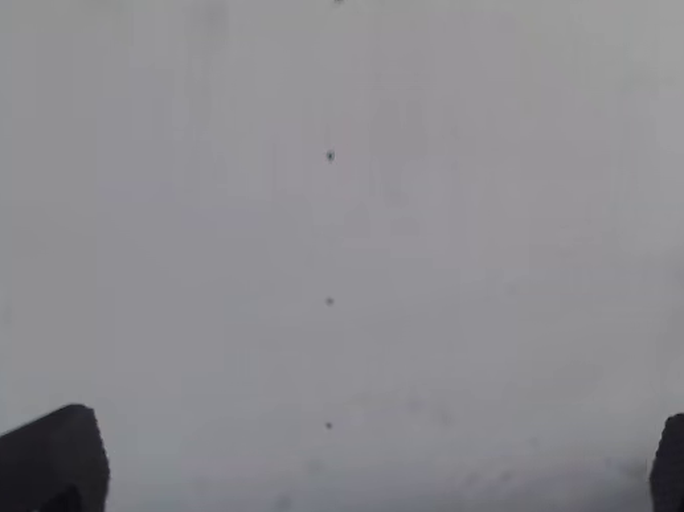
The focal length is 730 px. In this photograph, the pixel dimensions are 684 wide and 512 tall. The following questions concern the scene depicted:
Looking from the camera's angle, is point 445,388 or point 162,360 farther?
point 445,388

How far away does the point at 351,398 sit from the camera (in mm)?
754

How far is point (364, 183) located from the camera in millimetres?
671

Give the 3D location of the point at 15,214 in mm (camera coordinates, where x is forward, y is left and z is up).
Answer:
(624, 311, 41)

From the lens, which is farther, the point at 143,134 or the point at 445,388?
the point at 445,388

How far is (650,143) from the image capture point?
704mm

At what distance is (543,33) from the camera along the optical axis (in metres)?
0.64

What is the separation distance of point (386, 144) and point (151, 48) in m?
0.23

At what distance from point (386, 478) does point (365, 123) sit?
40.4 cm

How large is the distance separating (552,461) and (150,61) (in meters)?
0.65

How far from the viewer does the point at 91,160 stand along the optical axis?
61.9cm

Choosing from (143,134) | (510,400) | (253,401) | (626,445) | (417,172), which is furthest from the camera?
(626,445)

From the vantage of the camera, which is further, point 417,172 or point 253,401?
point 253,401

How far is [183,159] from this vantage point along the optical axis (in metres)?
0.63

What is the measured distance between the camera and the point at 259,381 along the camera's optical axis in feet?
2.39

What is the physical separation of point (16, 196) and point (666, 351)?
747 mm

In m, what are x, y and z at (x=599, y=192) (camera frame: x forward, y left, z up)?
(0.714, -0.265, 0.067)

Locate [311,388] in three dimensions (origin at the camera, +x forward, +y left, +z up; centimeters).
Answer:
(74.0, 3.2, -13.5)

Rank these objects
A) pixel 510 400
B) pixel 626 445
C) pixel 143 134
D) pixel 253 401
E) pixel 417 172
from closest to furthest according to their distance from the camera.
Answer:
pixel 143 134, pixel 417 172, pixel 253 401, pixel 510 400, pixel 626 445

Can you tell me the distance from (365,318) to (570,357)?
0.814 feet

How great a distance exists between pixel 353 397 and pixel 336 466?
92mm

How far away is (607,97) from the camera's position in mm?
678

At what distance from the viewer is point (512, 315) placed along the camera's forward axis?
2.463ft
